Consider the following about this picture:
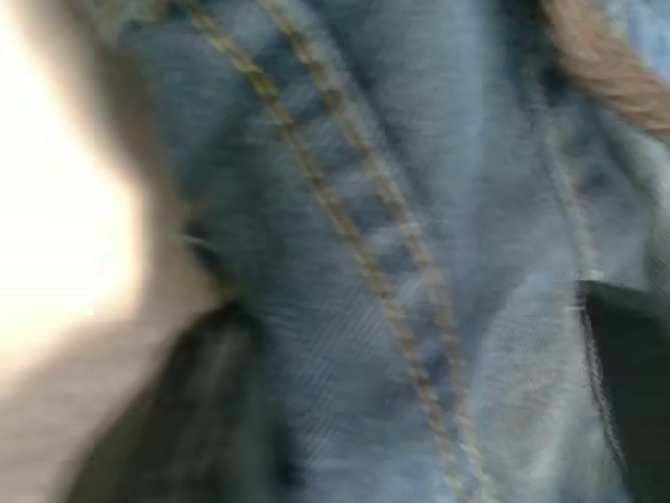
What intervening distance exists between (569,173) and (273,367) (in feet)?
0.302

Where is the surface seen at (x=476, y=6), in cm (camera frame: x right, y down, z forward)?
(2.6, -4.4, 10.7)

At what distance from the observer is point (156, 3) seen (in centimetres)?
8.0

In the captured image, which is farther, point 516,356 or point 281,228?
point 516,356

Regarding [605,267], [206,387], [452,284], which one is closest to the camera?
[206,387]

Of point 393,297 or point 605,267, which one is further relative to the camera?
point 605,267

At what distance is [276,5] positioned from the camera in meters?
0.083

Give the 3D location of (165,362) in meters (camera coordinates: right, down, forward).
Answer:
(-0.024, 0.016, 0.085)

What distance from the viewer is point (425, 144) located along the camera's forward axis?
96 mm

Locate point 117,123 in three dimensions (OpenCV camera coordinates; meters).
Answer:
(-0.031, -0.018, 0.090)

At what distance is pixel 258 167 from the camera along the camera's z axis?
0.087 metres

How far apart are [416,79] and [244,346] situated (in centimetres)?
4.9

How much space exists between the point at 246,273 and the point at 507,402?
0.066 meters

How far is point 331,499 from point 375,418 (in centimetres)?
1.6

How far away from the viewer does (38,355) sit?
82 millimetres

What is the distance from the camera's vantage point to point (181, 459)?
0.209 ft

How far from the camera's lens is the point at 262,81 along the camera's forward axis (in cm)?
8.4

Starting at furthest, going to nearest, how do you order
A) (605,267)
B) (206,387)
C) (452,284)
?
(605,267) → (452,284) → (206,387)

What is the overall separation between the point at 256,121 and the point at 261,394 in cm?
3.8

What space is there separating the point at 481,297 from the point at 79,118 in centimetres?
7.4

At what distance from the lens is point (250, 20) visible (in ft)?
0.270

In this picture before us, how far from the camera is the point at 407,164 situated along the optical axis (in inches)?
3.66

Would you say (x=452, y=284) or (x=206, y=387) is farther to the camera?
(x=452, y=284)
